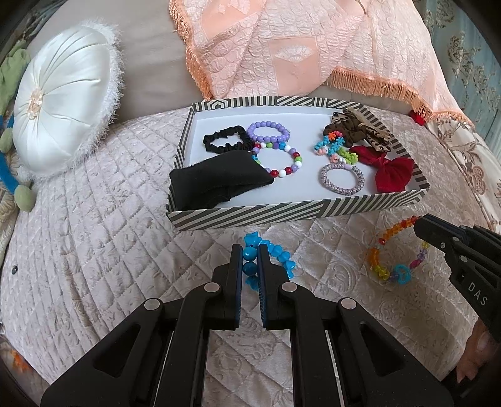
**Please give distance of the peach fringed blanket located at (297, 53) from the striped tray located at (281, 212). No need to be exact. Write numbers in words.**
thirty-four centimetres

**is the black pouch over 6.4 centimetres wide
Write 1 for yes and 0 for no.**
0

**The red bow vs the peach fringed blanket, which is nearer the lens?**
the red bow

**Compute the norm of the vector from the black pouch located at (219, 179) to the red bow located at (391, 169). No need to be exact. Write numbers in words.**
twenty-three centimetres

